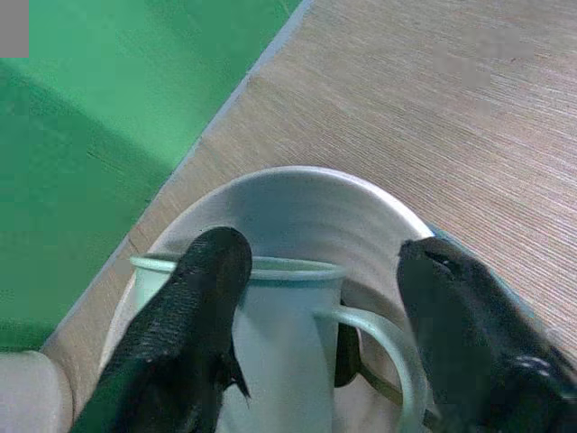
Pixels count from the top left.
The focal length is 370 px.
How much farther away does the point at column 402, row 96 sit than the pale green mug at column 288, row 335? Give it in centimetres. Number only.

11

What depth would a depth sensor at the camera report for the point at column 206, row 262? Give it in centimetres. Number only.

8

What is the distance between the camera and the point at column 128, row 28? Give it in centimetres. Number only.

23

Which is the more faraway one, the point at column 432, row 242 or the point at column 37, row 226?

point at column 37, row 226

